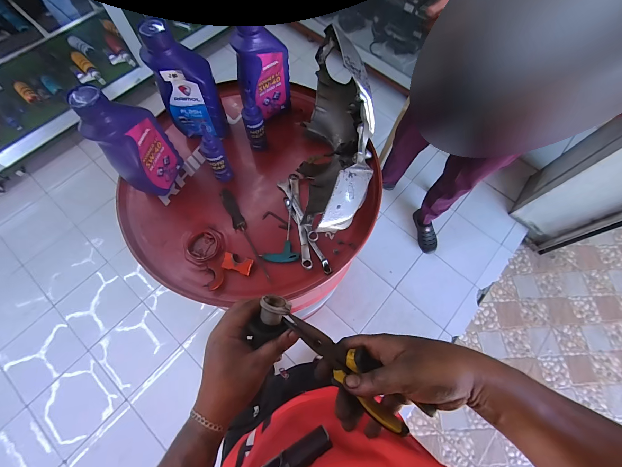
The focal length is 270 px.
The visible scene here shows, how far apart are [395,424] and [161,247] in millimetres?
502

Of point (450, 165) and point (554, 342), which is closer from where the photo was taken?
point (450, 165)

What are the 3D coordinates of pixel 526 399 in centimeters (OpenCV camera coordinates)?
(20.5, 15.8, 25.7)

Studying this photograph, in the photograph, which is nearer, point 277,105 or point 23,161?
point 277,105

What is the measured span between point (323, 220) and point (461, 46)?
1155mm

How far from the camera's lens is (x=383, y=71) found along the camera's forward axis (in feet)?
6.22

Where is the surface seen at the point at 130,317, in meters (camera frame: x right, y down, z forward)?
(-0.949, 0.441, 1.425)

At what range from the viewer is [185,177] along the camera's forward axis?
62.2cm

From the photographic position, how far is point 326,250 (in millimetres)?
567

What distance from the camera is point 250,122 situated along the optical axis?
56.9 centimetres

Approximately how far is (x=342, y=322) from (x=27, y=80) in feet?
7.04

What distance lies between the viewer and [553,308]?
1592 millimetres

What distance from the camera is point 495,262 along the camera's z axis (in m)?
1.57

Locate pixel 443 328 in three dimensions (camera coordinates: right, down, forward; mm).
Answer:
(674, 485, 1383)

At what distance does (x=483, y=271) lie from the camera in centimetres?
152.5

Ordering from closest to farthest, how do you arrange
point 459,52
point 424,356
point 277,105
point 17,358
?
1. point 424,356
2. point 277,105
3. point 459,52
4. point 17,358

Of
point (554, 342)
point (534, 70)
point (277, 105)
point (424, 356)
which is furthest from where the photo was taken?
point (554, 342)

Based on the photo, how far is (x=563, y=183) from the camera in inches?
53.72

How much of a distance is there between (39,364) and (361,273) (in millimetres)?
1618

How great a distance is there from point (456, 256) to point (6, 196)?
2559 mm

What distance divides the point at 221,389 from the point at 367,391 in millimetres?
148

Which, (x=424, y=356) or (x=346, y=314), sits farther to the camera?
(x=346, y=314)

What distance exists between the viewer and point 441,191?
1.19m
